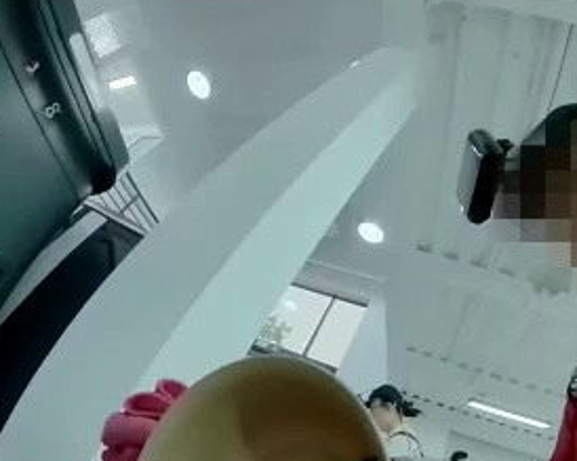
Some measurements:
ok so the surface at (390,74) and the surface at (329,118), which one is further away from the camera in this shot -> The surface at (390,74).
When you look at this photo, can you tell me which of the two, the surface at (236,57) or the surface at (361,175), is positioned farther away from the camera that took it? -> The surface at (236,57).
camera to the surface at (479,255) distance pls
Give it in metres. -> Approx. 2.18 metres.
From the surface at (390,74), how far is the surface at (479,255) (metres)? -> Approx. 1.69 metres.
Can you tell how far the surface at (424,270) is from the camera (metres)? -> Approx. 2.61 metres.
Is the surface at (458,411) nearer than 2 metres to the camera or not? (yes/no) -> No.
What's the length of the vector from the surface at (329,118) to the surface at (424,270) (metres)? -> Approx. 2.10 metres.
